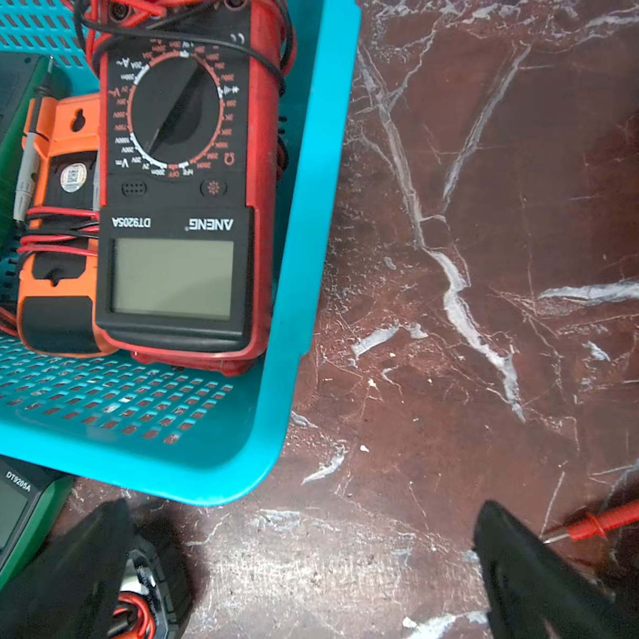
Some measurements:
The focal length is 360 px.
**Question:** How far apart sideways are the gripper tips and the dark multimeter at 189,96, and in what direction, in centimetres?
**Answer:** 5.0 centimetres left.

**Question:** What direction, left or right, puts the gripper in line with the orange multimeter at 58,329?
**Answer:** Left.

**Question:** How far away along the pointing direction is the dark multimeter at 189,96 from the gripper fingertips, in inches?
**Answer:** 4.9 inches.

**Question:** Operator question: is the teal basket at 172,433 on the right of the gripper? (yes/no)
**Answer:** No.

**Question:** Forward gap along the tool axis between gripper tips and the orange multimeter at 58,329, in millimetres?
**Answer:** 134 millimetres.

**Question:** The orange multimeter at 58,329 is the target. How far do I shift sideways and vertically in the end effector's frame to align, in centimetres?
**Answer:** 15.1 centimetres left / 2.0 centimetres down.

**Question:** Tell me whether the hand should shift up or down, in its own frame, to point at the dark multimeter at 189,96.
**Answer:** Up.

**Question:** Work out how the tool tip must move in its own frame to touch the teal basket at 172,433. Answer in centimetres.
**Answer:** 5.9 centimetres left / 3.4 centimetres down / 6.4 centimetres forward.

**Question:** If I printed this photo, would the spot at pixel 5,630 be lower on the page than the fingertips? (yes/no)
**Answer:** Yes.

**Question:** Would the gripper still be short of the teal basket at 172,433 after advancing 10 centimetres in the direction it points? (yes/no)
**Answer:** No.

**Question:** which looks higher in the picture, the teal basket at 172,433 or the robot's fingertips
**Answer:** The teal basket at 172,433.

